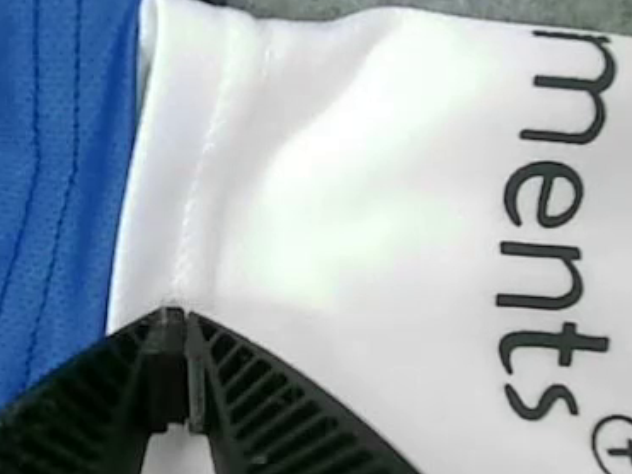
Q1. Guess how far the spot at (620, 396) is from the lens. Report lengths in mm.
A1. That's 136 mm.

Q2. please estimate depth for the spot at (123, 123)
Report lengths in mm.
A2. The camera is 119 mm from the spot at (123, 123).

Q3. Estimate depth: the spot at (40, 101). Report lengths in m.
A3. The camera is 0.119 m from the spot at (40, 101).

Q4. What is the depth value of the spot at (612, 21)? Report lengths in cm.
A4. 14.1 cm.

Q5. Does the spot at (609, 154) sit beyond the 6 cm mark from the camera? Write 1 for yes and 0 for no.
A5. 1

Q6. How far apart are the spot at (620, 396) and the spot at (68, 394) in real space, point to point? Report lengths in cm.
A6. About 8.9 cm, straight-line.

